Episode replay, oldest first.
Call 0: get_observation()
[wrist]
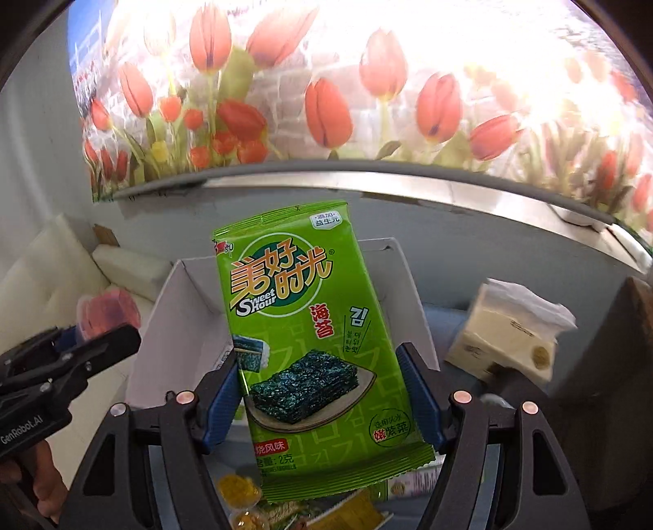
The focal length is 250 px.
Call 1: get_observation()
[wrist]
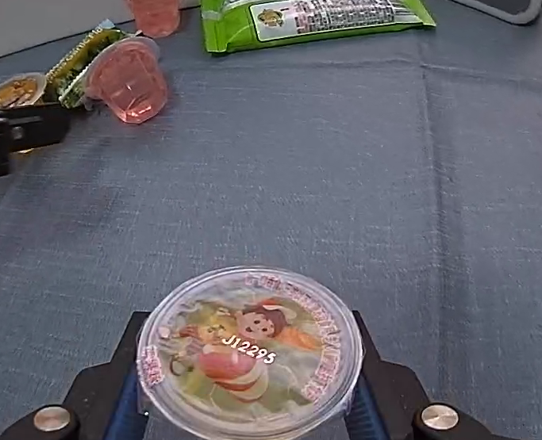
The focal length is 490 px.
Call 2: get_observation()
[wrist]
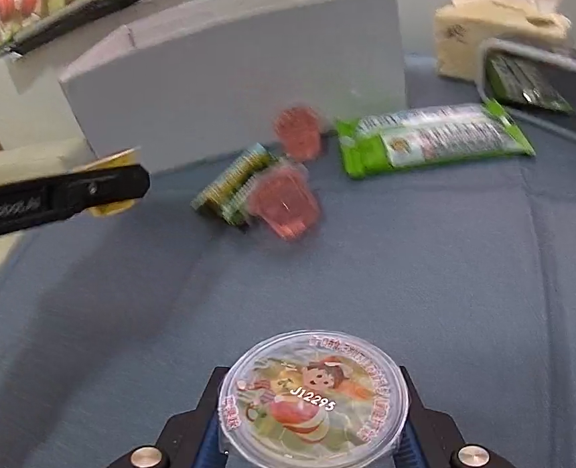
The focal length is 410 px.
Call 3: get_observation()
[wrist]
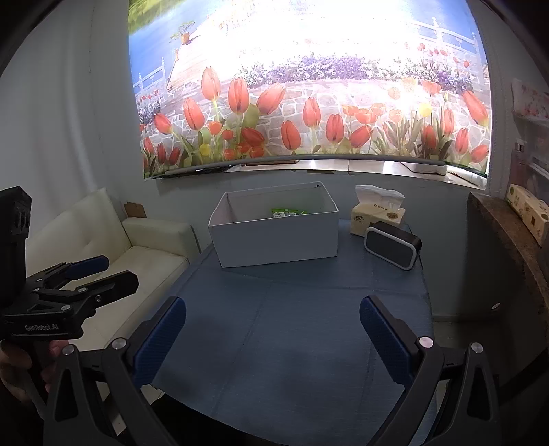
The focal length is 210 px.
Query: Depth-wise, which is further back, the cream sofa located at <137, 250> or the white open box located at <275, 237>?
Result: cream sofa
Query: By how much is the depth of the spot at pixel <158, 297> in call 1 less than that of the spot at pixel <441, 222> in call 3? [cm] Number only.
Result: 38.0
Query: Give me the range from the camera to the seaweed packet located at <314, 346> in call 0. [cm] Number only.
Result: 10.3
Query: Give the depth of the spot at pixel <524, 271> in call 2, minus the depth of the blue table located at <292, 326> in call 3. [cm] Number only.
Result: -13.9
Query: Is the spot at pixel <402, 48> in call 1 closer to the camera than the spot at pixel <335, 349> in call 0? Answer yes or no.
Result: No
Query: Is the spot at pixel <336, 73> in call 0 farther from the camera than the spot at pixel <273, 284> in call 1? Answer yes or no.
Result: Yes
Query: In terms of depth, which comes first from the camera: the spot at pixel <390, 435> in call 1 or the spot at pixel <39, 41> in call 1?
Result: spot at pixel <390, 435> in call 1
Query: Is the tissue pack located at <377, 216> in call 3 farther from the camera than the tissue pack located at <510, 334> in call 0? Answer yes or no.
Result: Yes
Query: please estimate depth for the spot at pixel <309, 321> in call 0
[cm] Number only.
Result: 10.7
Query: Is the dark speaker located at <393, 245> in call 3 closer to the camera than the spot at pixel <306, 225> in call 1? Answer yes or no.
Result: No
